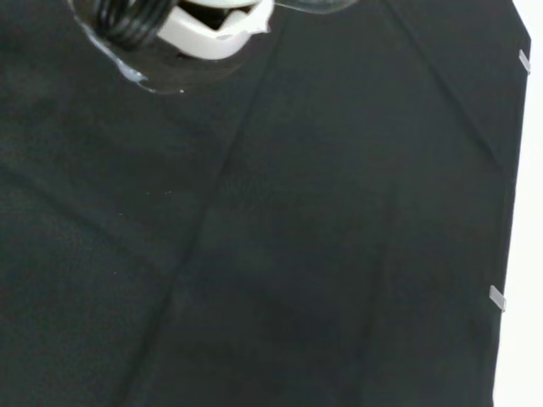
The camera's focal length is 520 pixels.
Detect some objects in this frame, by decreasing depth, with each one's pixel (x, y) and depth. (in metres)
- gray tape piece: [496, 296]; 0.700 m
- black cloth: [325, 221]; 0.470 m

